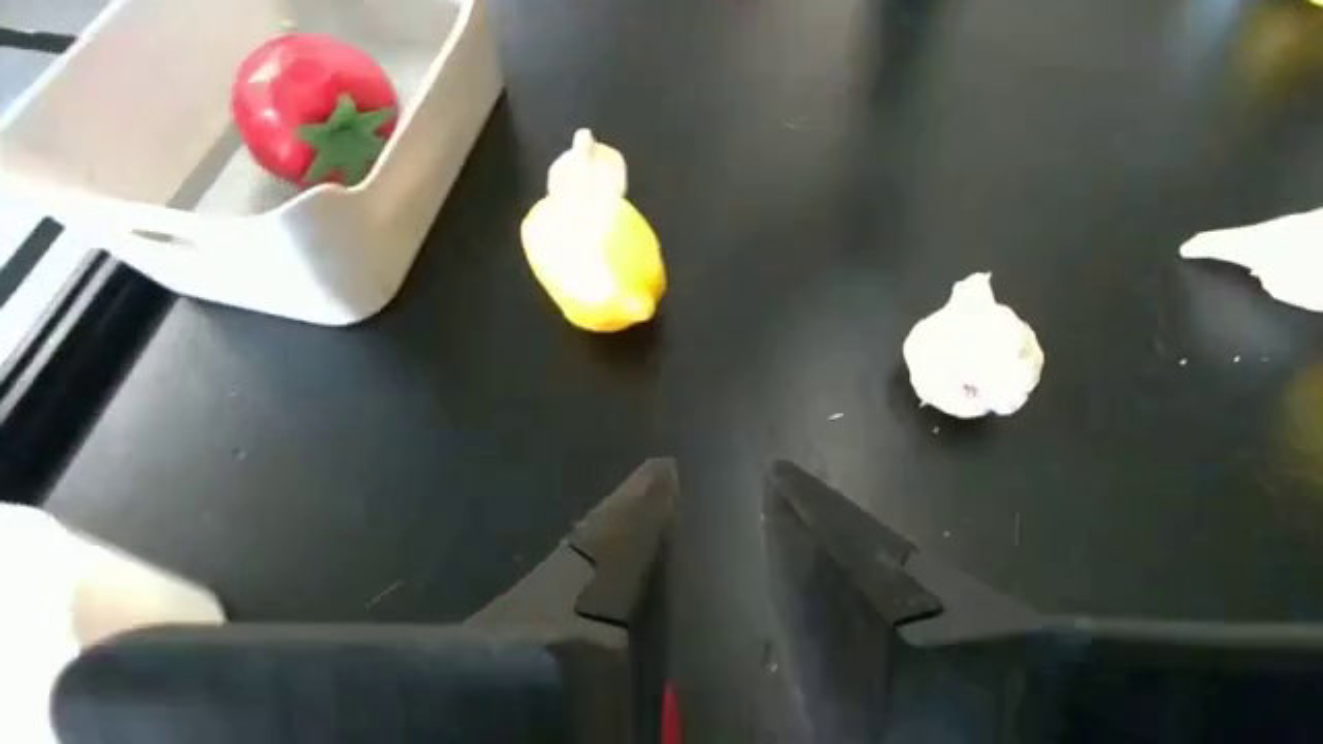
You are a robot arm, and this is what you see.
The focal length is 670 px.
(1) How far should the jaws open to grab the garlic at x=972, y=350, in centimeters? Digits only.
Solution: 4.3
(2) From where the camera stands, is the tomato at x=315, y=104 or the garlic at x=972, y=350 closer?
Solution: garlic
